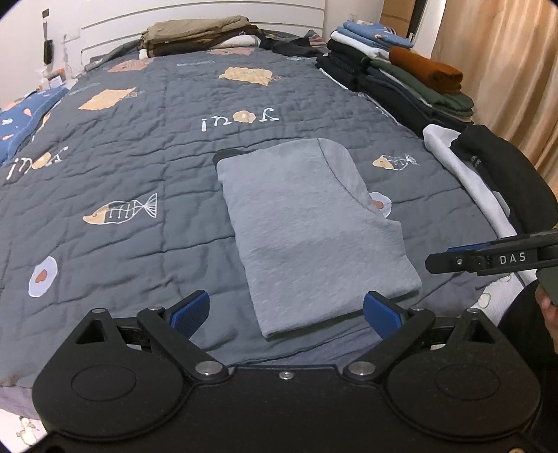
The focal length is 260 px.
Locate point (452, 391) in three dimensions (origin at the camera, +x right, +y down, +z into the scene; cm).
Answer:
(4.1, 4.0, 4.5)

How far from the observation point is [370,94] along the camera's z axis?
0.796 m

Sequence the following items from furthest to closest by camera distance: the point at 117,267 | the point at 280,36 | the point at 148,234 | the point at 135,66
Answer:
1. the point at 280,36
2. the point at 135,66
3. the point at 148,234
4. the point at 117,267

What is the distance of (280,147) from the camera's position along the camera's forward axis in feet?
1.479

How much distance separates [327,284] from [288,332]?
0.246ft

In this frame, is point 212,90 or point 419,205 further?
point 212,90

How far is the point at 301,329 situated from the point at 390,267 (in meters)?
0.152

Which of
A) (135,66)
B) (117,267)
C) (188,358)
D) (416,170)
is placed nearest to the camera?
(188,358)

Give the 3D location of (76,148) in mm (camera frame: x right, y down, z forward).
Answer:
(-520, -202, 468)

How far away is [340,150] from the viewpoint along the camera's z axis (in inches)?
17.75

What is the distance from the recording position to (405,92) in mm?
665

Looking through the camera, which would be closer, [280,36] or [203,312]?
[203,312]

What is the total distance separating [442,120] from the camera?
0.620m

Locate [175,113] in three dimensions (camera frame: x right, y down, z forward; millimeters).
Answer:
(-297, -315, 606)

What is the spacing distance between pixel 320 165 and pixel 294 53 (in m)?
1.130

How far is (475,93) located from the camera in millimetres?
1152

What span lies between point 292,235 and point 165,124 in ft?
1.532

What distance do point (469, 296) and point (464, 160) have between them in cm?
36.3

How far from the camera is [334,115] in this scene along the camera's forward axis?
676mm

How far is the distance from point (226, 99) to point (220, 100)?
0.063 feet

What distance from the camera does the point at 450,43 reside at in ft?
3.784

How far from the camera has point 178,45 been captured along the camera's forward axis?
3.525ft

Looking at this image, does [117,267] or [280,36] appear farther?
[280,36]
